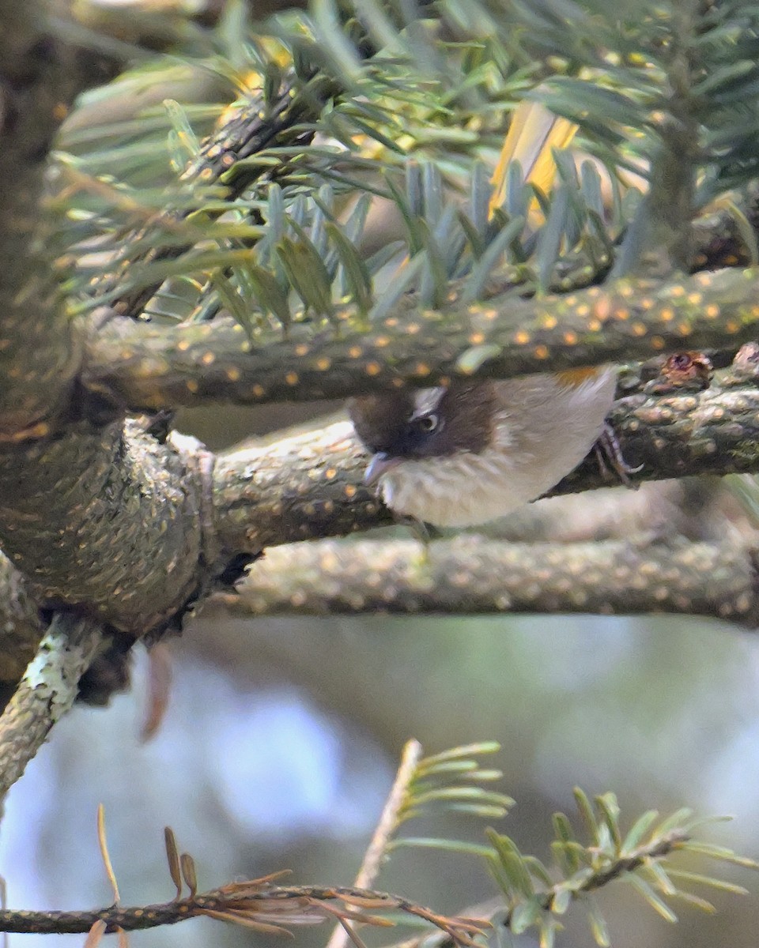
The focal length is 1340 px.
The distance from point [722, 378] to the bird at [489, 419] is 5 cm.
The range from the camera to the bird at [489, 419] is 30 cm.
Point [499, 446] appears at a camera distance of 29 cm.
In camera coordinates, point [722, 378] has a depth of 27 cm.
